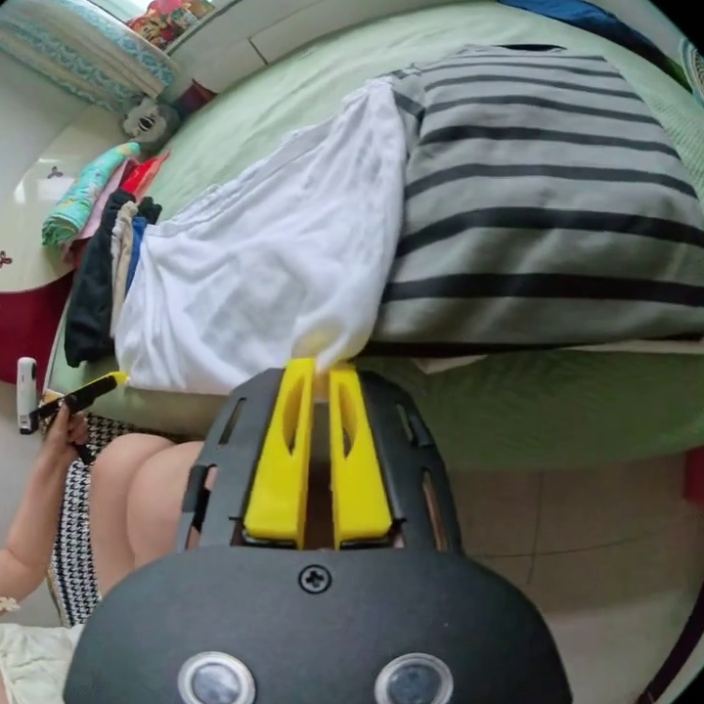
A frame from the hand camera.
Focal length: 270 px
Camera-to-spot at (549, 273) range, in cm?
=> 11.3
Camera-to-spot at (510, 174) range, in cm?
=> 12.0
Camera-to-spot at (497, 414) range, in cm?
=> 16.0
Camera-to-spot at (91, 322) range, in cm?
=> 38.5
